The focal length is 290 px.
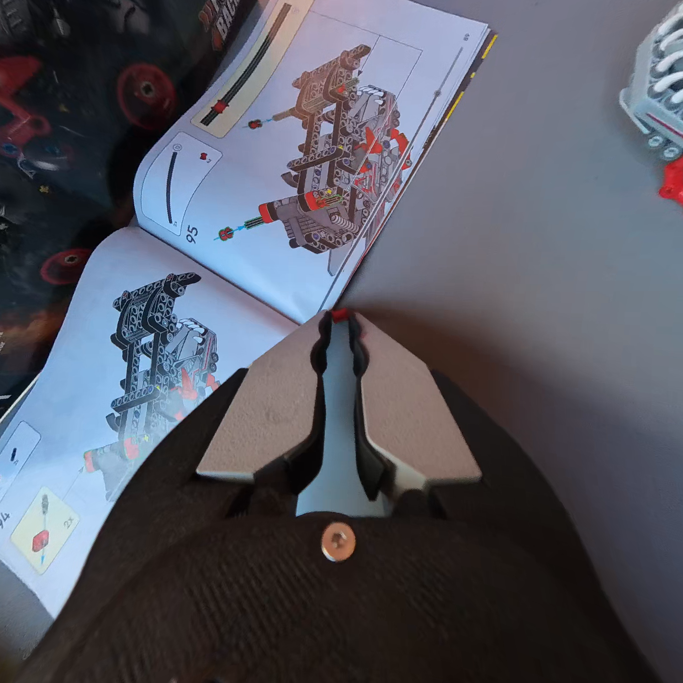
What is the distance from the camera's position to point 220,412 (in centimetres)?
7.9

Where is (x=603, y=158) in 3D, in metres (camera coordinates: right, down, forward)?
(0.137, -0.095, 0.149)

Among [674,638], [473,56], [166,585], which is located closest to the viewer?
[166,585]

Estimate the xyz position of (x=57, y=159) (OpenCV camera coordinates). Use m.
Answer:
(-0.127, -0.082, 0.128)

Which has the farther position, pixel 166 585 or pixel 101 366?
pixel 101 366

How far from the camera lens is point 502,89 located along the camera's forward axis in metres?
0.158

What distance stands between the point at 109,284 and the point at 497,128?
0.227 metres

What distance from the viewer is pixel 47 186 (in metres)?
0.129

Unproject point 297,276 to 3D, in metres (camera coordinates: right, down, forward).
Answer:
(-0.022, -0.033, 0.145)

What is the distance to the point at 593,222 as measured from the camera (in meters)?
0.147

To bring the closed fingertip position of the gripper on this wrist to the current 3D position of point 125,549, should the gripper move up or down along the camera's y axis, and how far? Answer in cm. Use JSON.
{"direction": "down", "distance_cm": 5.3}

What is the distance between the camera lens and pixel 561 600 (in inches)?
1.76

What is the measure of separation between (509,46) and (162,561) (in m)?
0.261

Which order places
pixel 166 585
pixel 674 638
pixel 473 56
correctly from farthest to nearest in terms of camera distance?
pixel 473 56
pixel 674 638
pixel 166 585

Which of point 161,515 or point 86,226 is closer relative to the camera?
point 161,515

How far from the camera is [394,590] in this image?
4.4cm

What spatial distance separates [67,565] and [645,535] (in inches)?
11.26

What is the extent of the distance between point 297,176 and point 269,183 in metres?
0.015

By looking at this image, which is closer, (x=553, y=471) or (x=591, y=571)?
(x=591, y=571)

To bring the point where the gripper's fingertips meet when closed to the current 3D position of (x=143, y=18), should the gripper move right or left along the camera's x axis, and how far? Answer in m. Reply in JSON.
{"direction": "left", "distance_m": 0.090}

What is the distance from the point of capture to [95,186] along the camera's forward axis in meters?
0.147

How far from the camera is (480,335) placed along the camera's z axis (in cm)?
14.8

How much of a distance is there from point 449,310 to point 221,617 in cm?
14.4

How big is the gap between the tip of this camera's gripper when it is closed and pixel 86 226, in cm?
14.3

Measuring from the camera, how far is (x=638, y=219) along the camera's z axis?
0.145m

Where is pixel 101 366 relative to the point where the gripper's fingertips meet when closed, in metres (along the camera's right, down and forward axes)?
(-0.131, 0.028, 0.004)

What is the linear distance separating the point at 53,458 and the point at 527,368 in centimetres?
25.8
